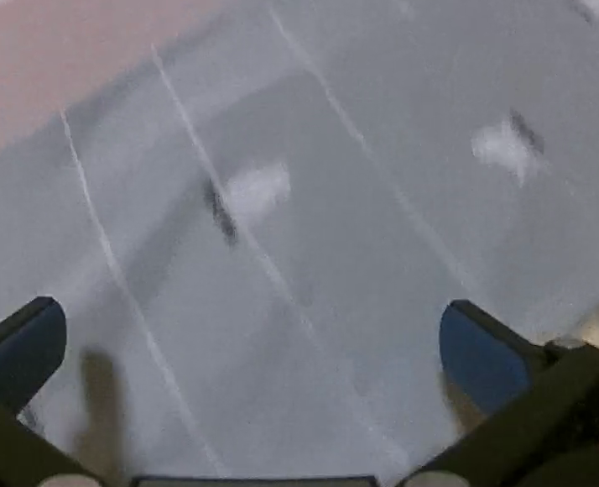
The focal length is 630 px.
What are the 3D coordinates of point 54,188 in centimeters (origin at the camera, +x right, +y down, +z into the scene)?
(-8.0, -1.7, 19.2)

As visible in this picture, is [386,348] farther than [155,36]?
No

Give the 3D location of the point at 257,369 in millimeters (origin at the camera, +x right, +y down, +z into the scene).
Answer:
(-11, 35, 173)

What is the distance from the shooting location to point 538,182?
8.15 inches

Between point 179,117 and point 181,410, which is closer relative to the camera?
point 181,410

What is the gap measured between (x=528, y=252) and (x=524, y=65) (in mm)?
83

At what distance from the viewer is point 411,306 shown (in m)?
0.18

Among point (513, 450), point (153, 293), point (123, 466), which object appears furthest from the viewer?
point (153, 293)

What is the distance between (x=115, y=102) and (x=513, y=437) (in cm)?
17.8

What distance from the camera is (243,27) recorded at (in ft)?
0.76

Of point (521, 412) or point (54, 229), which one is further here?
point (54, 229)

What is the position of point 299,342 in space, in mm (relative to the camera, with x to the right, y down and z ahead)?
(0, 28, 177)

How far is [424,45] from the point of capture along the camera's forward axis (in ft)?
0.76

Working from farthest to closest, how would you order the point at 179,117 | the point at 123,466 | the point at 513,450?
1. the point at 179,117
2. the point at 123,466
3. the point at 513,450

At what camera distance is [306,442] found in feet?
0.54

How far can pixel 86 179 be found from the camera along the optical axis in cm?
19.4

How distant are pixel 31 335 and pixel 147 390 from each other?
0.185ft

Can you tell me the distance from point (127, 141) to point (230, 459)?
0.354 feet

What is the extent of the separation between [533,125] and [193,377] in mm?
149

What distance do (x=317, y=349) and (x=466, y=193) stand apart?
0.07 m

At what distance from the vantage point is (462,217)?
0.20 m

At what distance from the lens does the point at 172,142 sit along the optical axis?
20.2 centimetres

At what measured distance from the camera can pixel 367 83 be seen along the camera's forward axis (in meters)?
0.22
